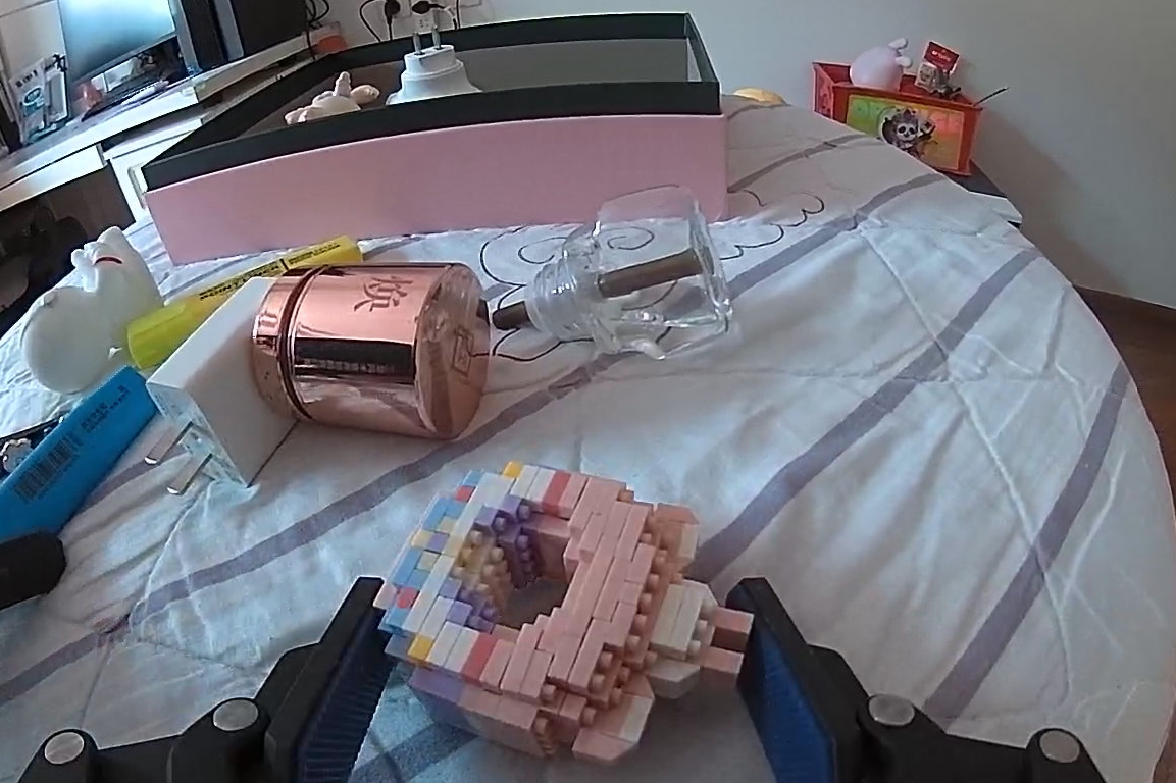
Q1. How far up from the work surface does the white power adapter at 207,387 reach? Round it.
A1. 3 centimetres

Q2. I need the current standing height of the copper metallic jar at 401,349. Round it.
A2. 4 centimetres

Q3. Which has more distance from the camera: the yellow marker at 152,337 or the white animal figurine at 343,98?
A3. The white animal figurine

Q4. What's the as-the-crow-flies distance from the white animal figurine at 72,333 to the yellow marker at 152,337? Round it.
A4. 4 centimetres

